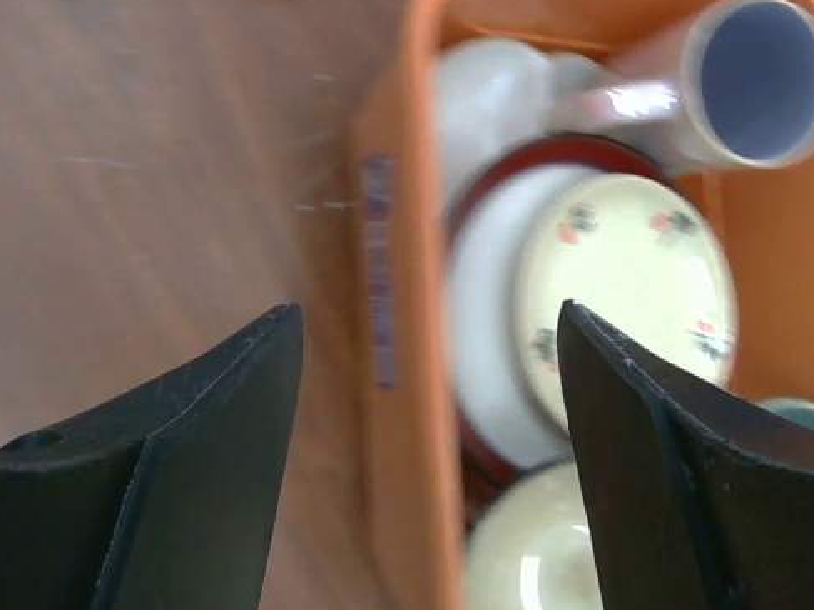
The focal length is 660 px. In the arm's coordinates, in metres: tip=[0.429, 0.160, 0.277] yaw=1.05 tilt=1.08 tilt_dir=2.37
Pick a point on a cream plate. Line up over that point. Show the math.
Cream plate: pixel (619, 246)
Where the gripper would land: (248, 331)
Offset right in the picture ≈ 0.181 m
Offset up in the picture ≈ 0.046 m
Picture right, in the arm's axes = (cos(yaw), sin(yaw)) = (cos(1.05), sin(1.05)) = (0.498, 0.867)
Picture up, in the arm's axes = (-sin(yaw), cos(yaw)) = (-0.867, 0.498)
Move = offset right × picture right + offset up × picture up = 0.181 × (0.498, 0.867) + 0.046 × (-0.867, 0.498) = (0.050, 0.180) m
Goal = tip + move = (0.429, 0.160) + (0.050, 0.180) = (0.479, 0.340) m
Length of the move = √(0.050² + 0.180²) = 0.187 m
Lined up before the move (within 0.02 m)? 0.187 ≥ 0.02, so no
